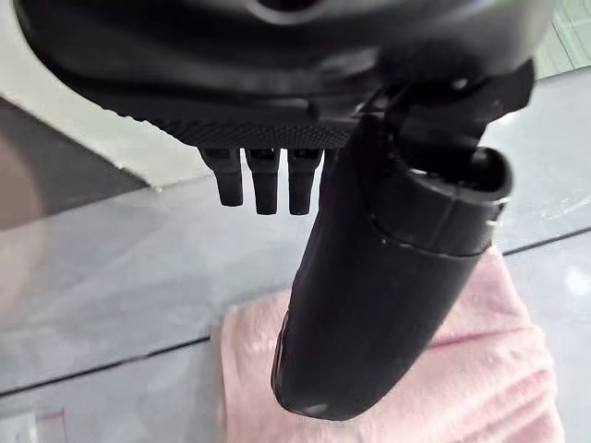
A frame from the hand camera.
| pixel (524, 194) distance from viewpoint | 39.4 centimetres |
| farther from camera (pixel (488, 233) vs pixel (116, 341)) | pixel (116, 341) |
| pixel (191, 406) distance from viewpoint | 36.3 centimetres |
| pixel (72, 416) distance from lens | 36.7 centimetres |
| true distance pixel (524, 194) to pixel (488, 233) | 44.1 centimetres |
| pixel (286, 337) camera distance | 8.2 centimetres |
